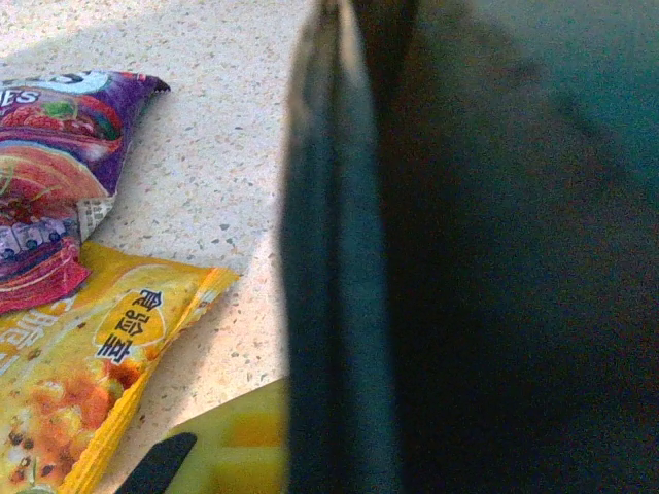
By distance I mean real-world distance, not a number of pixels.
Measure how far the point at (x=76, y=447) and the point at (x=26, y=224) are from each other.
Straight line: 3.3 in.
Depth-wise, the point at (x=24, y=379) or the point at (x=272, y=457): which comes first?
The point at (x=272, y=457) is the nearer one.
Range to the point at (x=24, y=402)?
Somewhere near 5.2 in.
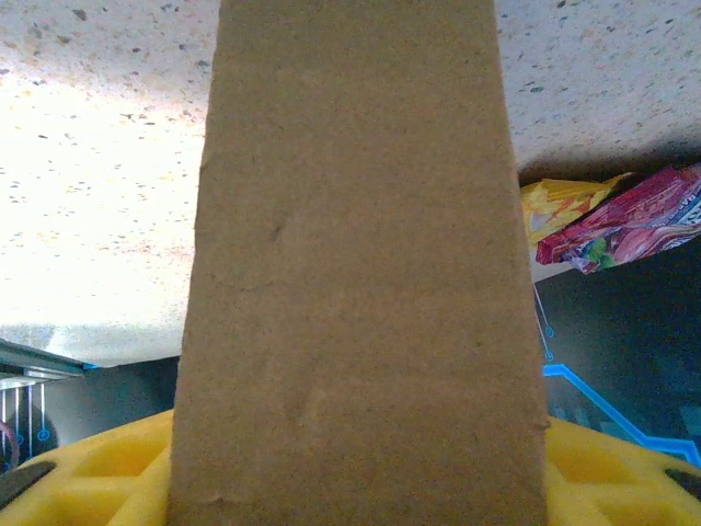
Measure how far the point at (x=183, y=220) and the point at (x=451, y=54) are from each other.
Straight line: 6.9 in.
Depth-wise, the point at (x=433, y=281) or the point at (x=149, y=375): which comes first?
The point at (x=433, y=281) is the nearer one.
Range to the point at (x=451, y=54)?
Somewhere near 2.6 in.
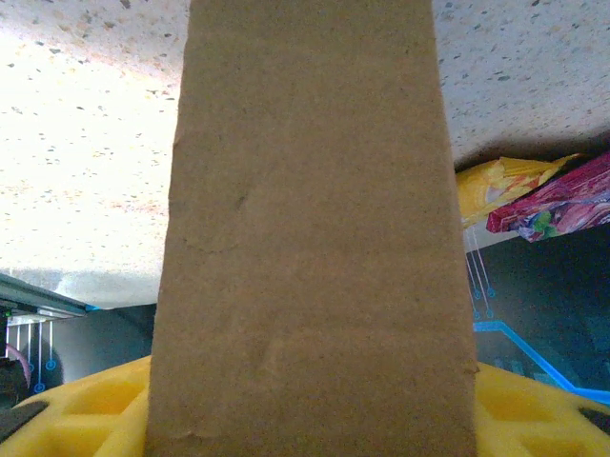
Measure how far the point at (x=82, y=386) and the point at (x=410, y=247) are from each other.
Straight line: 2.5 in.
Depth-wise, the point at (x=593, y=109) or the point at (x=82, y=29): which comes first?
The point at (x=82, y=29) is the nearer one.
Range to the point at (x=421, y=29)?
Somewhere near 2.7 in.
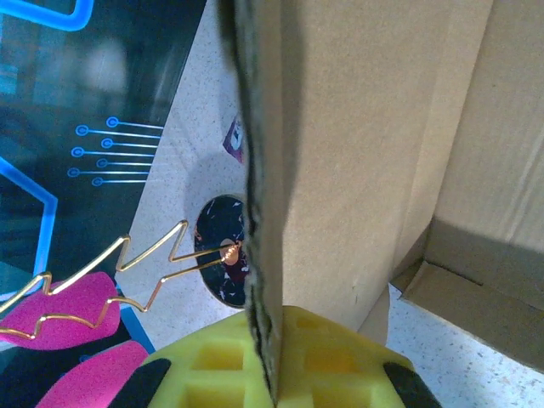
Measure how far the point at (x=438, y=327) and the point at (x=122, y=368) are from each other.
Straight line: 12.8 in.
Depth-wise, the point at (x=192, y=316) or the point at (x=122, y=368): which comes first?
The point at (x=122, y=368) is the nearer one.
Range to the point at (x=532, y=177)?
Somewhere near 9.0 in.
